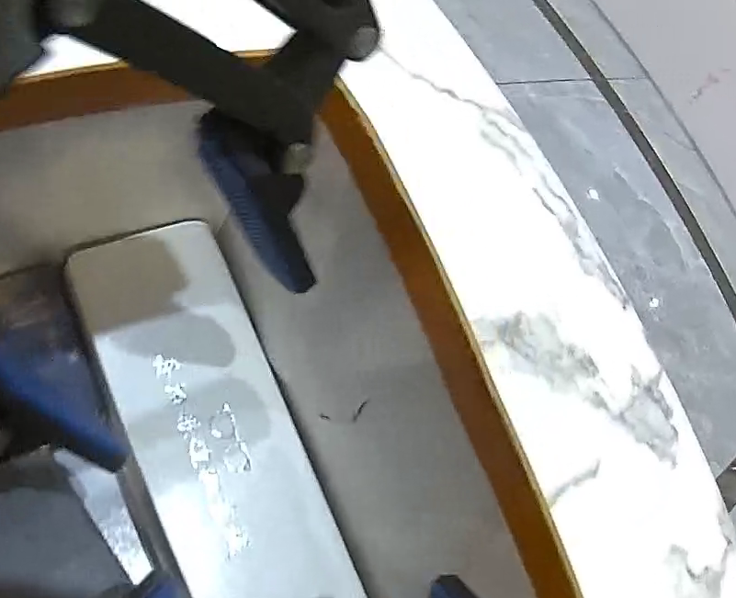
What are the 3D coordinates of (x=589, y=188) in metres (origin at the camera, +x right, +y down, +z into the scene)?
(0.377, -0.198, 1.126)

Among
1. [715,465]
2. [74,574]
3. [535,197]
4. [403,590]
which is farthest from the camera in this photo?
[715,465]

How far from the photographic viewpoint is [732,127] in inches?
50.83

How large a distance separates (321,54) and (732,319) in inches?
48.85

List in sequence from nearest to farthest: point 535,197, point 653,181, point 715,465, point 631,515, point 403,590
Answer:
1. point 403,590
2. point 631,515
3. point 535,197
4. point 715,465
5. point 653,181

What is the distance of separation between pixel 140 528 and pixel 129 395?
46 millimetres

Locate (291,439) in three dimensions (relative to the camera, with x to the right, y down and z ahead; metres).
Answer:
(-0.029, 0.053, 0.253)

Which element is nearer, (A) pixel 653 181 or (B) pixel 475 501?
(B) pixel 475 501

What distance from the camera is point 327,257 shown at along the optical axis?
8.45 inches

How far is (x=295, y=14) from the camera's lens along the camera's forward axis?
0.448 ft

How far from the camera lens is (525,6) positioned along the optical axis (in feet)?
4.350

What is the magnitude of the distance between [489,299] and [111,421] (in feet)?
0.675

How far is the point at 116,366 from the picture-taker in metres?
0.227

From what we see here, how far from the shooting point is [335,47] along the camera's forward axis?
0.155m

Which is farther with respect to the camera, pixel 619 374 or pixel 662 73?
pixel 662 73

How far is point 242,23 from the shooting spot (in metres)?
0.358

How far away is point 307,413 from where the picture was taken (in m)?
0.249

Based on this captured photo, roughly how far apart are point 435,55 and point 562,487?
10.99 inches

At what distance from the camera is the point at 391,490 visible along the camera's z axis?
0.217 m

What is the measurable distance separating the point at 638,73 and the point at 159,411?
1.470 metres

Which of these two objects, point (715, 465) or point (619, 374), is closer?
point (619, 374)

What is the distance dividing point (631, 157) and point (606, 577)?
1.083 m

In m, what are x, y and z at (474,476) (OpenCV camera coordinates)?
(0.030, 0.049, 0.186)
